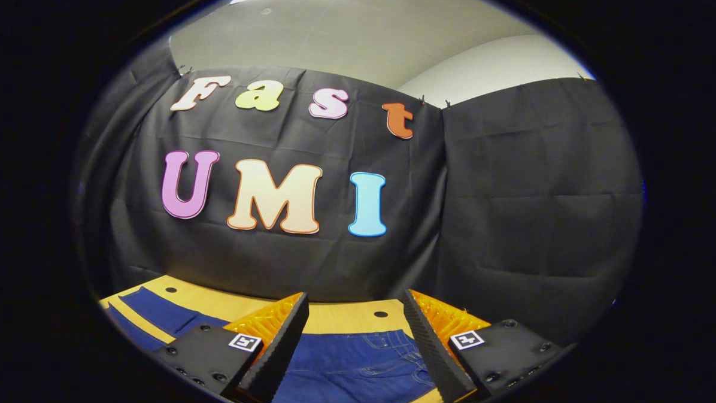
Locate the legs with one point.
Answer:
(154, 311)

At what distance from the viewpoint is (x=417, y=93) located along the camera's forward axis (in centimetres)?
194.7

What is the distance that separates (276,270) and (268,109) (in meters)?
0.806

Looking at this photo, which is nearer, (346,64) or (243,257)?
(243,257)

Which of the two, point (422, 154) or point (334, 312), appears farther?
point (422, 154)

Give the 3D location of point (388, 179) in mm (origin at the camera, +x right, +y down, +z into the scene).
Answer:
(149, -122, 909)

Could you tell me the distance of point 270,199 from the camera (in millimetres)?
674

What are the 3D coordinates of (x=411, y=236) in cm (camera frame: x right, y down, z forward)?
(27.9, 20.4, 95.1)

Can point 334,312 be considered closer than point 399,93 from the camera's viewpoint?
Yes

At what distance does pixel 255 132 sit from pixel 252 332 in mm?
846

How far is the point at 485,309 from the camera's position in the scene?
65.9cm

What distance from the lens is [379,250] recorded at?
842 mm

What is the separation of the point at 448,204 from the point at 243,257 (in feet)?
3.622

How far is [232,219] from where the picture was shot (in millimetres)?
599

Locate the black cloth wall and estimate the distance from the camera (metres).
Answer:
[513, 197], 0.721 metres

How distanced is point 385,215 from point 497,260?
63.5cm

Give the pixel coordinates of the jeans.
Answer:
(345,371)

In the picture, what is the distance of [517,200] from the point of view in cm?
69.9

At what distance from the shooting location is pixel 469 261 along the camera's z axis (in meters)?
0.847

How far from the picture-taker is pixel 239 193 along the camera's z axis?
2.053 ft
